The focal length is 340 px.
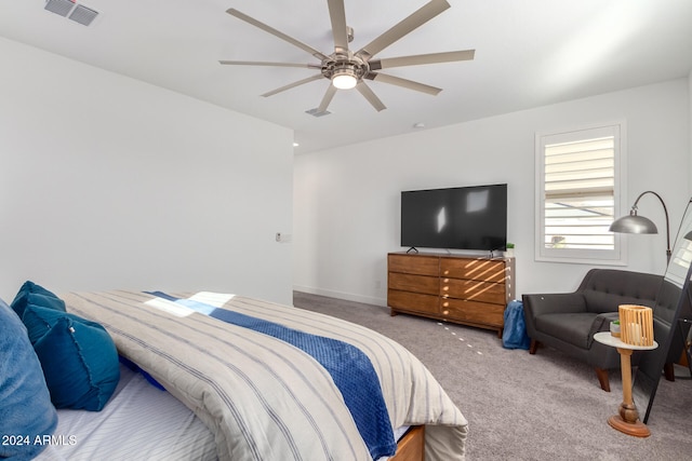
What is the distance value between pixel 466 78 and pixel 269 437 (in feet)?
11.0

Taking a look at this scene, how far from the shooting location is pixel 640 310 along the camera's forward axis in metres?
2.05

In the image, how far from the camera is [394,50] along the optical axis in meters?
2.69

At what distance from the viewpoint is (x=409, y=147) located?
5102mm

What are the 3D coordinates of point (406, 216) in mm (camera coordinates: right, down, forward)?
(878, -206, 4906)

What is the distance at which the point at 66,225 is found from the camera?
2895 millimetres

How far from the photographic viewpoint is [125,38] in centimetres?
262

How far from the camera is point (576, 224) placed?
3.75 metres

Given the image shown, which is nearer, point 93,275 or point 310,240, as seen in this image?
point 93,275

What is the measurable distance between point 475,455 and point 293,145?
15.2 feet

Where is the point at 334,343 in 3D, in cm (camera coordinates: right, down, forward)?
(-4, 45, 133)

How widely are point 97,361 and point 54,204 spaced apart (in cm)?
250

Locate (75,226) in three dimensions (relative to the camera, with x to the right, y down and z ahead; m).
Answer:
(-2.37, -0.04, 2.94)

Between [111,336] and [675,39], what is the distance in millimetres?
4157

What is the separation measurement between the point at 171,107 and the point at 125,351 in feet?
10.2

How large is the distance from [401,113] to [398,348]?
3.41 metres

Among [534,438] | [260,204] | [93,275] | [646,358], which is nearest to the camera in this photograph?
[534,438]

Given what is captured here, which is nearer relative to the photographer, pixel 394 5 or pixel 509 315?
pixel 394 5

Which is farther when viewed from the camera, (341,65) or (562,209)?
(562,209)

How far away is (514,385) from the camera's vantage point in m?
2.60

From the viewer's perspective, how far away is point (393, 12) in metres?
2.26

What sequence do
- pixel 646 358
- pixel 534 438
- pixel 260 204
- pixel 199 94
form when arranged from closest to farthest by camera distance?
1. pixel 534 438
2. pixel 646 358
3. pixel 199 94
4. pixel 260 204

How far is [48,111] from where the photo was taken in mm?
2818
